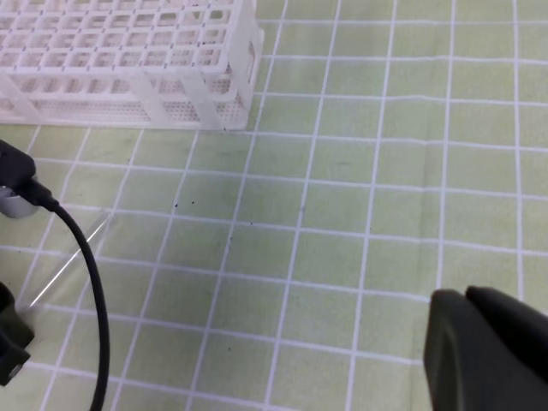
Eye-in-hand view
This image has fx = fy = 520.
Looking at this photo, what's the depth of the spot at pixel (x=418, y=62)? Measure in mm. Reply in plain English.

The spot at pixel (x=418, y=62) has a depth from the camera of 413 millimetres.

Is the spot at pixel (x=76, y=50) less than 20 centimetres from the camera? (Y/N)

N

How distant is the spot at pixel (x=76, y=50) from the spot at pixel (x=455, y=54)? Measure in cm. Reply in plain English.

The straight-line distance between the spot at pixel (x=455, y=54) and the spot at pixel (x=76, y=50) is 28.9 centimetres.

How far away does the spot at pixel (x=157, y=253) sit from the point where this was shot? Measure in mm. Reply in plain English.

The distance from the camera to the spot at pixel (x=157, y=253) is 375 millimetres.

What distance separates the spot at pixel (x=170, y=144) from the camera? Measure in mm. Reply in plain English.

In camera coordinates, the spot at pixel (x=170, y=144) has a depth of 419 millimetres.

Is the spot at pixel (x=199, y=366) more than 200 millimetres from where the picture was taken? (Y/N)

Y

